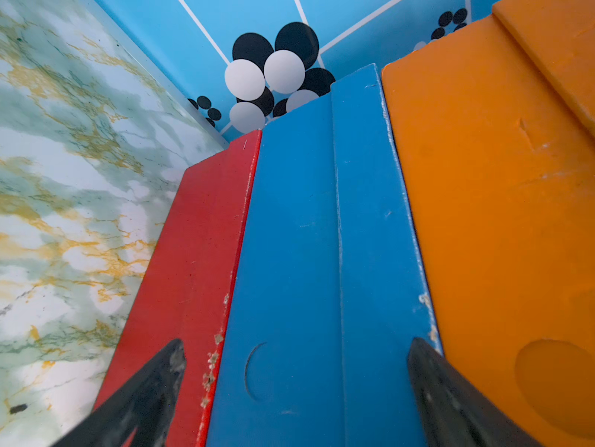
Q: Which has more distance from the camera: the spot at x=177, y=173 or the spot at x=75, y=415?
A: The spot at x=177, y=173
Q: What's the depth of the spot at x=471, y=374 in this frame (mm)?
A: 97mm
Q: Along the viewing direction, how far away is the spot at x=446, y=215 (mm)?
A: 125mm
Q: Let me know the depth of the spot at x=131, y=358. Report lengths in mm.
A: 195mm
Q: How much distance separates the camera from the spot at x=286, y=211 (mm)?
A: 180mm
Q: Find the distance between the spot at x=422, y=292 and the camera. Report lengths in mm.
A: 111mm
